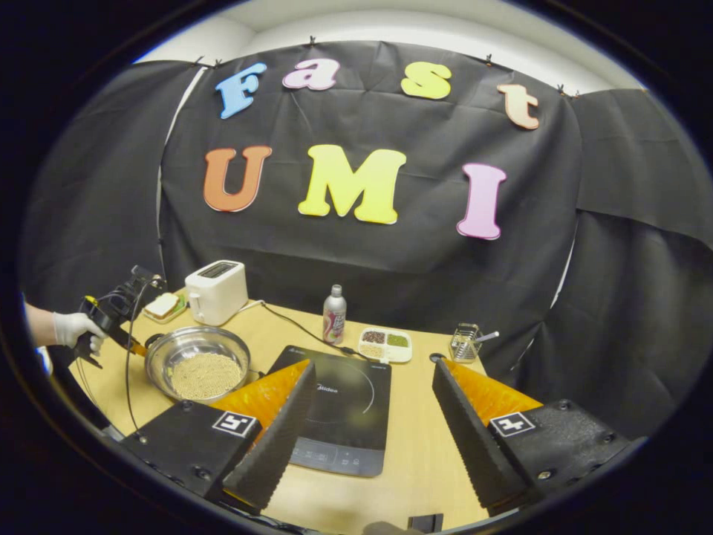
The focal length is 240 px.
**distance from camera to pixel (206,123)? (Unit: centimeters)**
Around 79.7 cm.

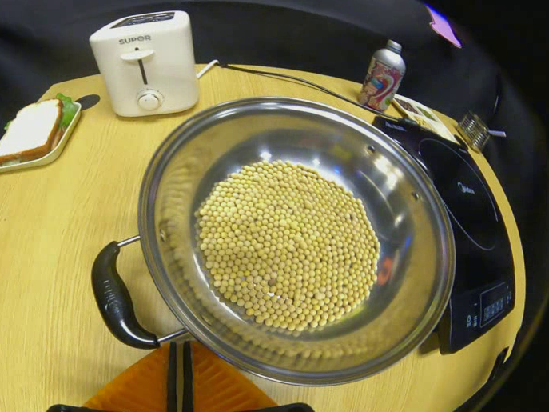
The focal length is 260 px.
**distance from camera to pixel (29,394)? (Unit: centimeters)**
Around 7.9 cm.

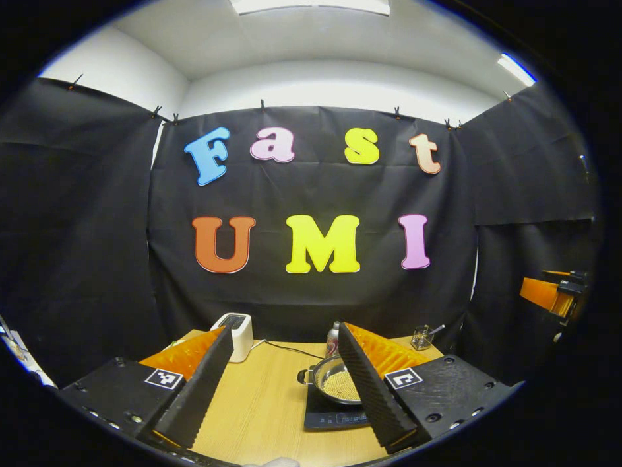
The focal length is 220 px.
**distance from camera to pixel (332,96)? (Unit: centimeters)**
Around 88.2 cm.

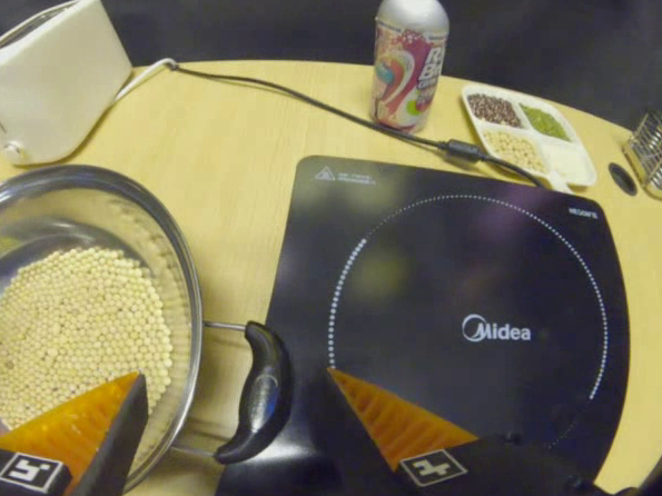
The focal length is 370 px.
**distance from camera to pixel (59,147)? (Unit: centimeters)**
Around 29.8 cm.

